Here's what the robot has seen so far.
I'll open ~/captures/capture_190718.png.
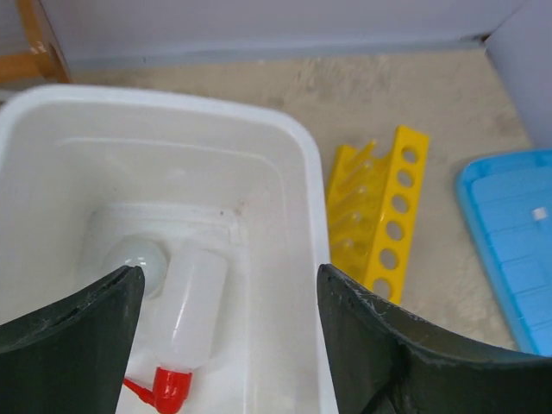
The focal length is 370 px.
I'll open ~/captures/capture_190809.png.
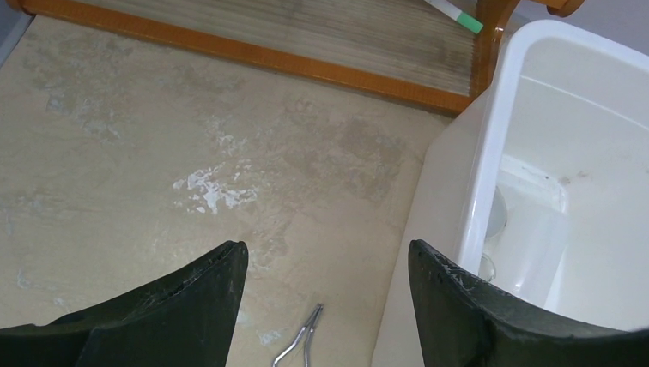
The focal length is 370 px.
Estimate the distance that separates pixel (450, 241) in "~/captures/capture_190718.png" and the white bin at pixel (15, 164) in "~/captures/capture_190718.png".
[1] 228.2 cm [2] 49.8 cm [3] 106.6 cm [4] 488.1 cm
2
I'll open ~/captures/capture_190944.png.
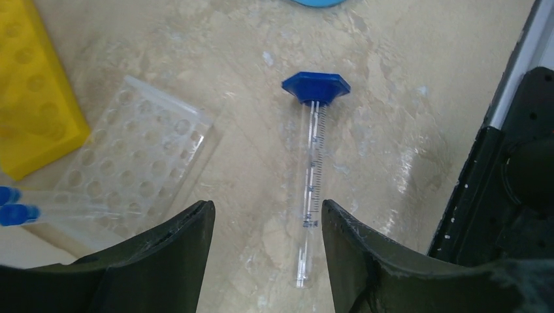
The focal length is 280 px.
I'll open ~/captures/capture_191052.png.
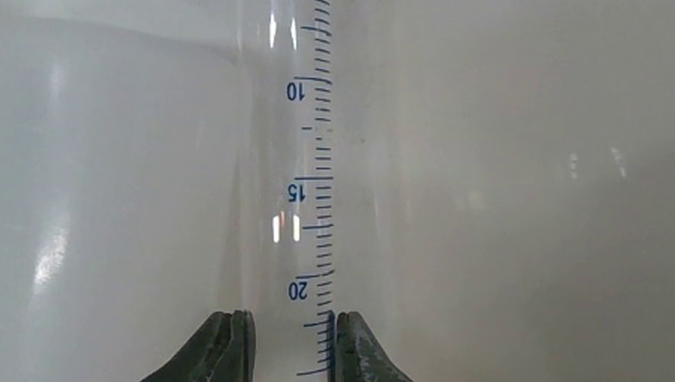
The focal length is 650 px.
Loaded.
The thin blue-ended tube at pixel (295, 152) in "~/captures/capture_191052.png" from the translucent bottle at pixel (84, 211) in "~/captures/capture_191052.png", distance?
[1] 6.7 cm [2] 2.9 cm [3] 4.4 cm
1
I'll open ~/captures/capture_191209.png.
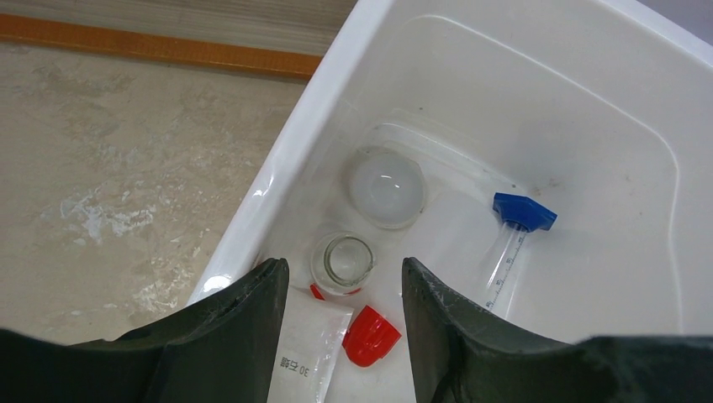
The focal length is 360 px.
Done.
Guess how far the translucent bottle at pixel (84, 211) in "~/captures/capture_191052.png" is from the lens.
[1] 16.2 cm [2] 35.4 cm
1
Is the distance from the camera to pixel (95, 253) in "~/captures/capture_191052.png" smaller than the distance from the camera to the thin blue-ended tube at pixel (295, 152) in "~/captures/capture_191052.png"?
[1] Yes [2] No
2
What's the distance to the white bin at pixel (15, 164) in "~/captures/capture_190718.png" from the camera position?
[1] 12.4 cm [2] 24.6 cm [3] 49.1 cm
2
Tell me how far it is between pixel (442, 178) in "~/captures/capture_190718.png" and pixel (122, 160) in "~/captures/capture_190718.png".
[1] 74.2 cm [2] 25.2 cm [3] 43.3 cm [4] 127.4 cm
3
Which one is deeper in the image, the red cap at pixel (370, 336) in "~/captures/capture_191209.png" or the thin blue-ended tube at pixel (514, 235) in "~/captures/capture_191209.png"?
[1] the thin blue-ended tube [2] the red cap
1
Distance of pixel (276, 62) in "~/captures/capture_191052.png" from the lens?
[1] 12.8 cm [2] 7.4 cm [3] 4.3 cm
1
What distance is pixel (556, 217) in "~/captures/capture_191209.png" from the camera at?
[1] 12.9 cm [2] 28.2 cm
2
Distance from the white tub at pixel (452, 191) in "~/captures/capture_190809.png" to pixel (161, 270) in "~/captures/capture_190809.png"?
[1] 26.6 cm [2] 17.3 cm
1
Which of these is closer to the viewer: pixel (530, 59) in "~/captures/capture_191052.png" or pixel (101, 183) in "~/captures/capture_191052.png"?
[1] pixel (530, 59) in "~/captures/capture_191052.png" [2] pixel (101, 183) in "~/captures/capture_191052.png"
2
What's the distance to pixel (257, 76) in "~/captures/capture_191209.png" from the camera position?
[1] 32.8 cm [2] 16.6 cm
1
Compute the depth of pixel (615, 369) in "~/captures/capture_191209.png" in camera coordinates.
3.2 cm.
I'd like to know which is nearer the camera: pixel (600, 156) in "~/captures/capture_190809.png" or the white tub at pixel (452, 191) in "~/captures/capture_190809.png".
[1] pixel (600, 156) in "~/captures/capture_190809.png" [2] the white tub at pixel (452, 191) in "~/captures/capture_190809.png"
2
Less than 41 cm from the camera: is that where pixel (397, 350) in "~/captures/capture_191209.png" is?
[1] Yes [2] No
1
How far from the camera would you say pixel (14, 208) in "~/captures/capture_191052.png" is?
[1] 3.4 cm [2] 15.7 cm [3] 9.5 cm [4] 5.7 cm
2
